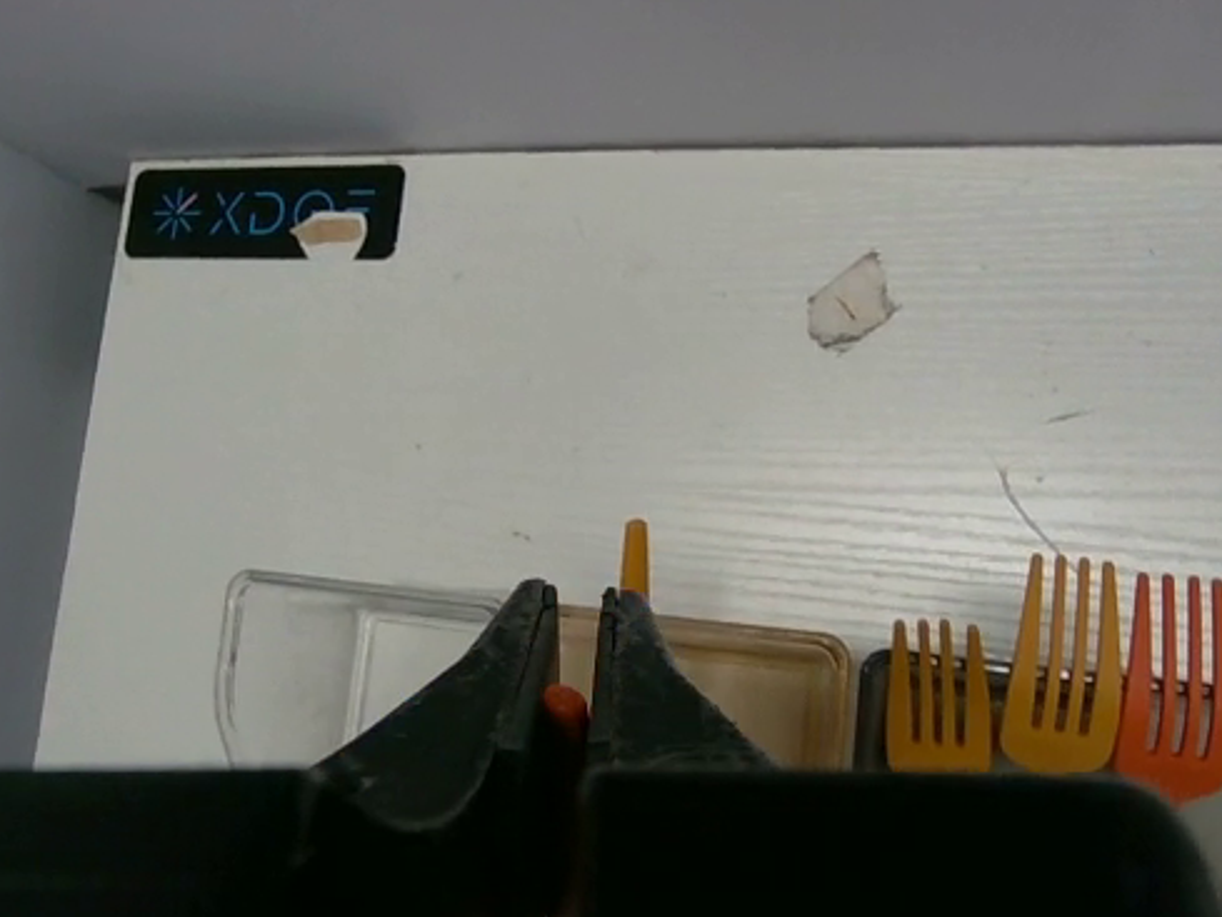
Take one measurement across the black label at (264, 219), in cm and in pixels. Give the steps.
True span ≈ 3.4 cm
Edges: (264, 168), (264, 258)
Span in the image = 258 − 168 = 90 px
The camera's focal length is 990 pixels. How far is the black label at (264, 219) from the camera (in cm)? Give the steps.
Depth = focal length × true span / span in the image = 990 × 3.4 / 90 = 37.4 cm
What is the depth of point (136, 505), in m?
0.347
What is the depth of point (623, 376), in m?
0.311
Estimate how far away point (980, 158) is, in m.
0.294
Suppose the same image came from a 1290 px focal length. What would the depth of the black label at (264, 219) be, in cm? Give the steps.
Depth = focal length × true span / span in the image = 1290 × 3.4 / 90 = 48.7 cm
